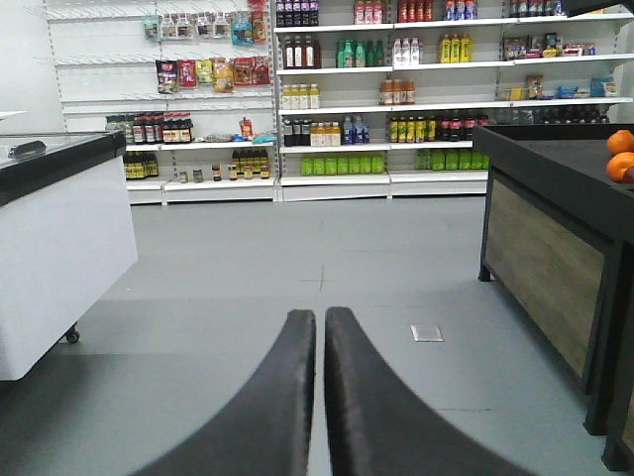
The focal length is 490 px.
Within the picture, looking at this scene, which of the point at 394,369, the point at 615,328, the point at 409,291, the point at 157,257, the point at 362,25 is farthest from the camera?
the point at 362,25

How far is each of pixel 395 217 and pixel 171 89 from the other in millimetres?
2132

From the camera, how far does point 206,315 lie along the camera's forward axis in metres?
2.186

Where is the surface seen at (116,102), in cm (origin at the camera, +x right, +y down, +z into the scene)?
(-165.8, -101.2, 418.3)

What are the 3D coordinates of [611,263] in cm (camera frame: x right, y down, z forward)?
(76.7, 10.5, 126.7)

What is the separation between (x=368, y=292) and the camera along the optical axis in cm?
235.8

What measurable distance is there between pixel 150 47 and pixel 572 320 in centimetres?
372.8

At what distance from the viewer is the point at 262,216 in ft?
11.838

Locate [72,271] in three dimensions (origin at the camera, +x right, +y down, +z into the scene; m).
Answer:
(-0.716, 0.146, 1.481)

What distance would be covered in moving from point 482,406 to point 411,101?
285.0cm

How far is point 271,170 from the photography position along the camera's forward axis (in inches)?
165.56

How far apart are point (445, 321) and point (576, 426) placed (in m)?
0.674

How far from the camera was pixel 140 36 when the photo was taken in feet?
13.182

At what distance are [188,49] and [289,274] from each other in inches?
94.47

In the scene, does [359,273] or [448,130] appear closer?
[359,273]

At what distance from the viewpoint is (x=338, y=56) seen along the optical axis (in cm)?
382.2

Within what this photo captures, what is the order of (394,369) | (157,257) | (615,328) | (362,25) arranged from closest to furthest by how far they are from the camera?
(615,328) → (394,369) → (157,257) → (362,25)

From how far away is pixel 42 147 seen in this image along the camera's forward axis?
4.885 feet

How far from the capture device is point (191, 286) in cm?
250.6

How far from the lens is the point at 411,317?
2.104 metres

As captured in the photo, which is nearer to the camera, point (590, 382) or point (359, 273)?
point (590, 382)

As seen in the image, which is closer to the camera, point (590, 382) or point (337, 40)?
point (590, 382)

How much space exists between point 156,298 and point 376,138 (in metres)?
2.465
